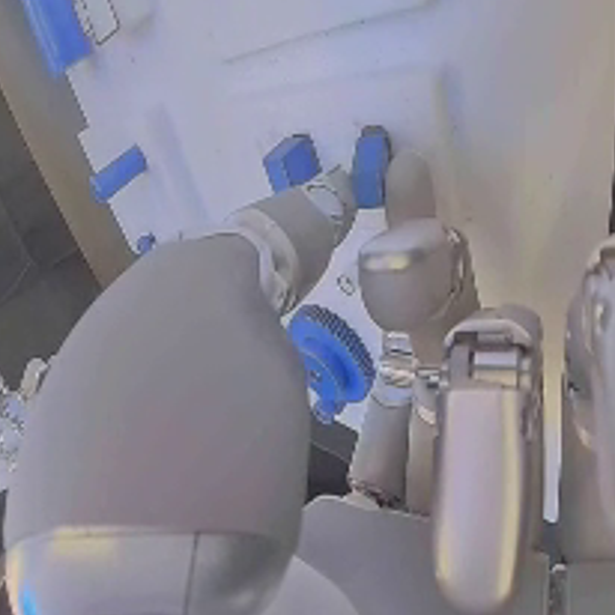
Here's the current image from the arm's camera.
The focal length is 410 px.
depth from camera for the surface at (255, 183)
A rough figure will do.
Roughly 20 cm

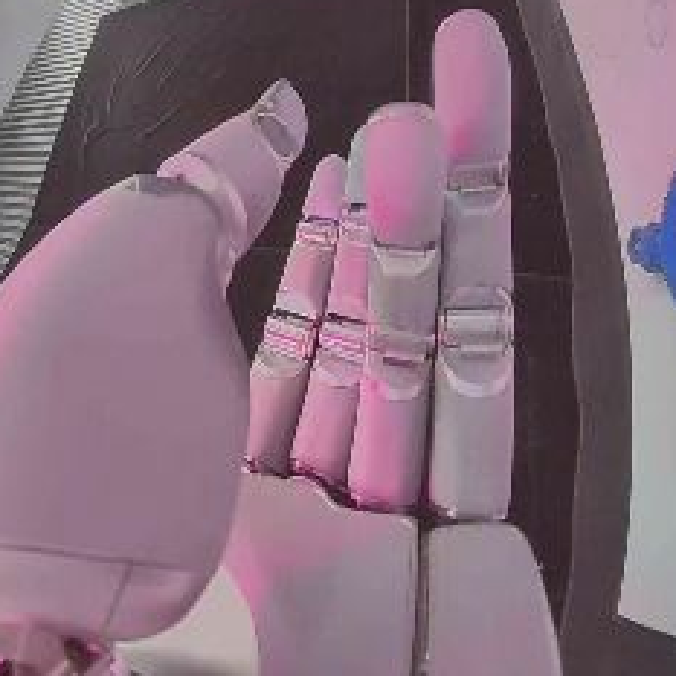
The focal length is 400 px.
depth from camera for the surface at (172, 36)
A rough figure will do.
Roughly 96 cm

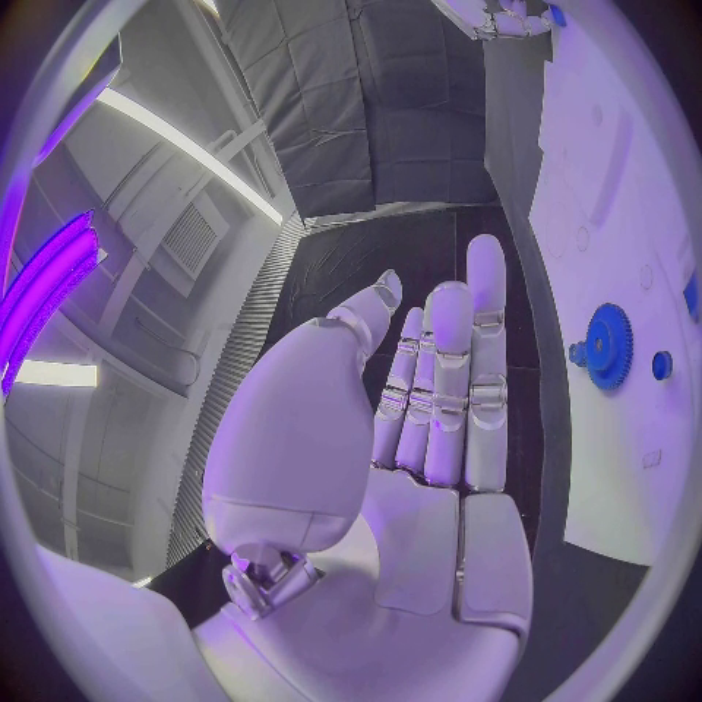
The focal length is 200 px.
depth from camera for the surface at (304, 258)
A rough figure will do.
Roughly 126 cm

